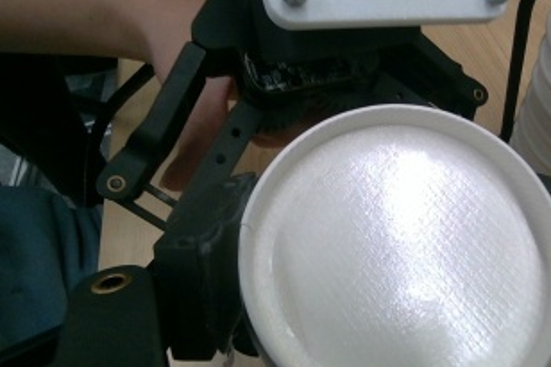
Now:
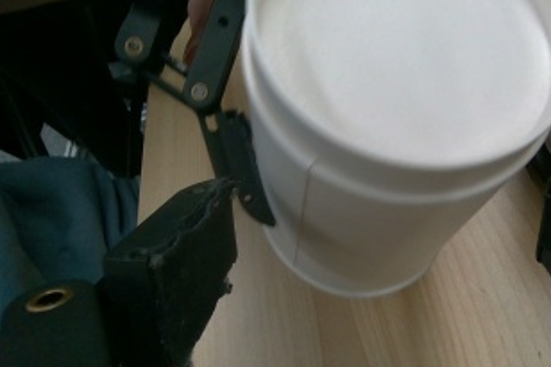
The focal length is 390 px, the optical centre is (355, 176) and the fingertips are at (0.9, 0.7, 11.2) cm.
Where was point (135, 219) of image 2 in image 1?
[96, 254]
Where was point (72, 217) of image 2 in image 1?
[26, 254]
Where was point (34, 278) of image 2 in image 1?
out of view
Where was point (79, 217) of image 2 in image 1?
[35, 254]
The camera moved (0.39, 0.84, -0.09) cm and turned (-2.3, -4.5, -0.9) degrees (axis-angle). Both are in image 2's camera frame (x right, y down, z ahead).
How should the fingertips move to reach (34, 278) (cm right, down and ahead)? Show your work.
Same point in image 1: out of view, so can't triangulate
Depth by eye ≈ 20.0 cm
Right of the camera ≈ -16.6 cm
Down from the camera ≈ 5.3 cm
Offset = (right, down, depth) − fingertips = (-16.6, 5.3, 20.0) − (0.9, 0.7, 11.2) = (-17.5, 4.6, 8.8) cm
Between the fingers? no
